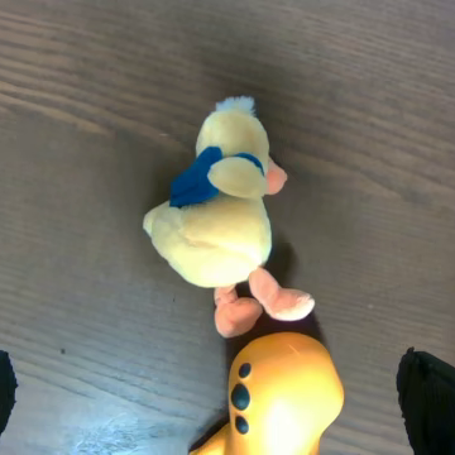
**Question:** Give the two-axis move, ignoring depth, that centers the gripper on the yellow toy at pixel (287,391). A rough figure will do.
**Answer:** Right: 47 mm / down: 102 mm.

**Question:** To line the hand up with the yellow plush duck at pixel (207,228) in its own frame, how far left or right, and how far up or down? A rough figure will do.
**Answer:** Right: 4 mm / down: 28 mm.

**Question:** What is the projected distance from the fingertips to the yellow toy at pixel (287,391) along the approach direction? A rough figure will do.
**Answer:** 88 mm.

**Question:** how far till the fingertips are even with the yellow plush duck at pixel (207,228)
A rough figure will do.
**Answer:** 135 mm.

